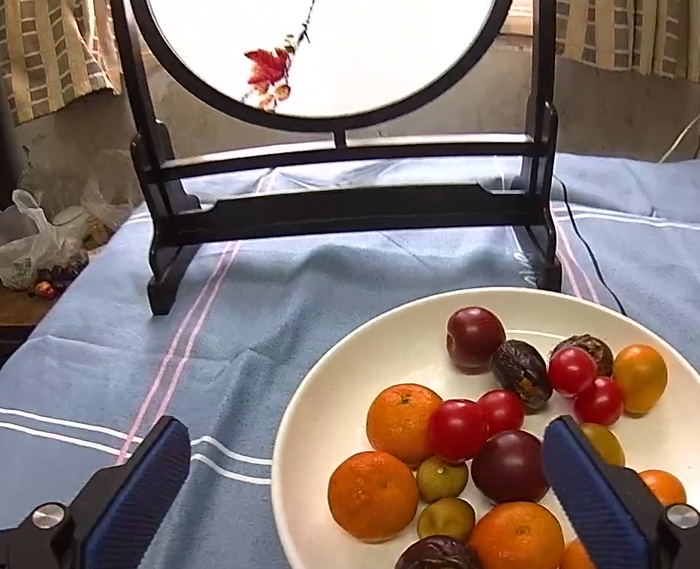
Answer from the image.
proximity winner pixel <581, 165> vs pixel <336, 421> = pixel <336, 421>
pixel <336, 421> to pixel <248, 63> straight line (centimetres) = 26.9
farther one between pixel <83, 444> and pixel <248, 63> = pixel <248, 63>
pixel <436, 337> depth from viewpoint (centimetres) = 29.8
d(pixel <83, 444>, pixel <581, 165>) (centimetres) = 62.4
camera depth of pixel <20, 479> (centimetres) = 22.9
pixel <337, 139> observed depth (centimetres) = 36.1
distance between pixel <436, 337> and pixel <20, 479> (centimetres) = 30.8
